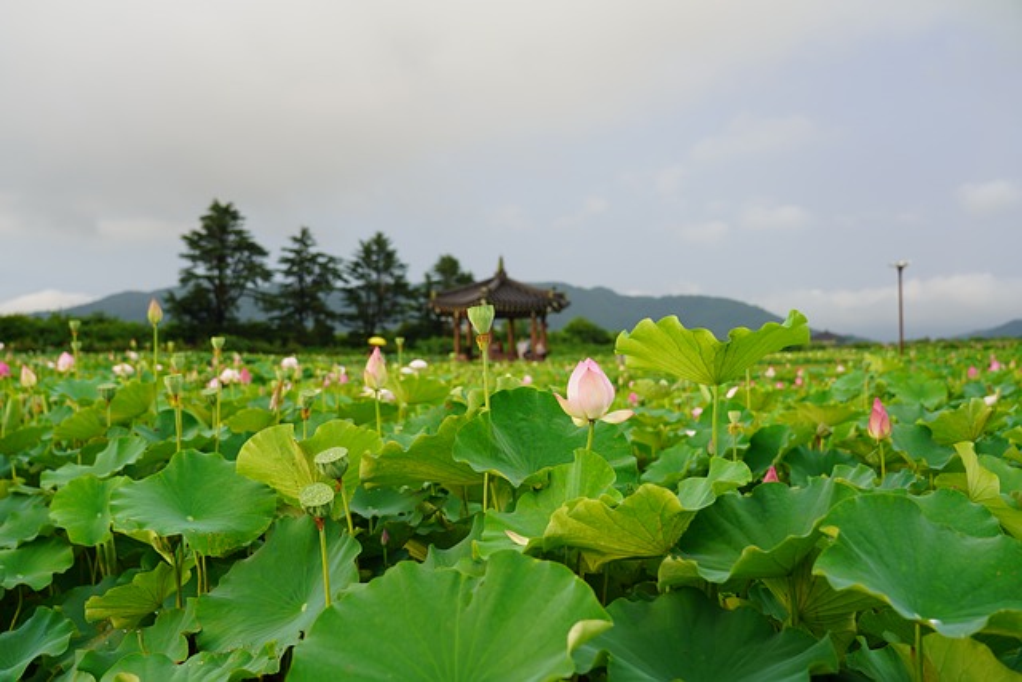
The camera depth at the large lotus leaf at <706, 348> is 6.1 feet.
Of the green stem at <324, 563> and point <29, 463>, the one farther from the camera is point <29, 463>.
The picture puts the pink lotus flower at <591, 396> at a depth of 6.0 feet.
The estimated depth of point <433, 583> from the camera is 5.6 feet.
